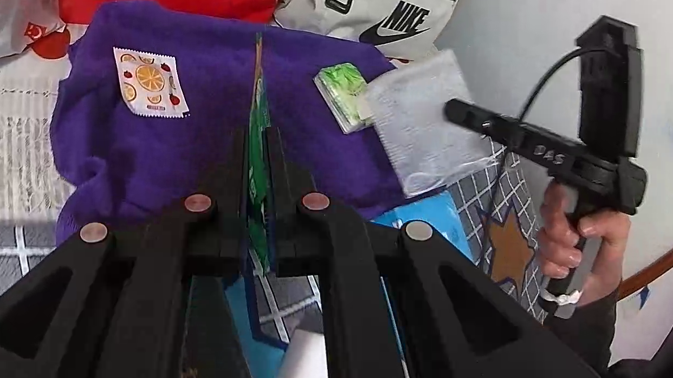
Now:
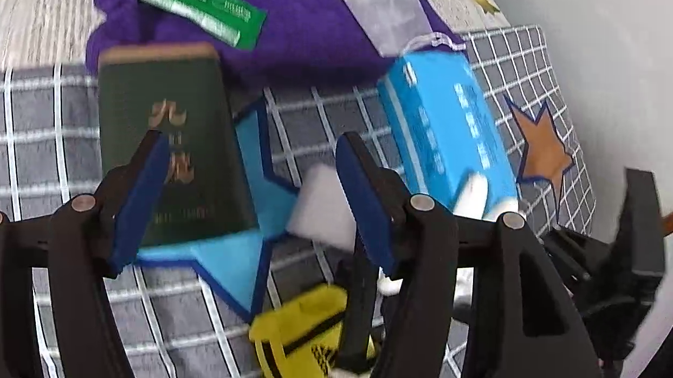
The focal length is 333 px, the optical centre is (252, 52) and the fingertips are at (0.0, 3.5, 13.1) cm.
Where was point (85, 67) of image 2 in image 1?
[53, 238]
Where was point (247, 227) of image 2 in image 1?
out of view
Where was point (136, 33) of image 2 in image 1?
[108, 207]
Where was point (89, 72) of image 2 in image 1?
[58, 245]
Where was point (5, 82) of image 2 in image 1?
out of view
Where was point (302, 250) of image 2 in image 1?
out of view
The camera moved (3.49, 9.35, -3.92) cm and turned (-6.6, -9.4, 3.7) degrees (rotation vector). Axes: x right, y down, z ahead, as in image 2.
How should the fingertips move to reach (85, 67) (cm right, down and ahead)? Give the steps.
In image 1: (53, 238)
Lens distortion: too large to triangulate
Depth by eye ≈ 23.5 cm
Right of the camera ≈ -13.0 cm
Down from the camera ≈ 1.2 cm
From the fingertips = (right, down, depth) − fingertips = (-13.0, 1.2, 23.5) − (0.0, 3.5, 13.1) = (-13.0, -2.3, 10.4) cm
Between the fingers? no
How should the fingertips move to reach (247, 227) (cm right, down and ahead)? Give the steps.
In image 1: out of view, so can't triangulate
Depth by eye ≈ 15.7 cm
Right of the camera ≈ -0.3 cm
Down from the camera ≈ 9.2 cm
From the fingertips = (right, down, depth) − fingertips = (-0.3, 9.2, 15.7) − (0.0, 3.5, 13.1) = (-0.3, 5.7, 2.6) cm
Between the fingers? no
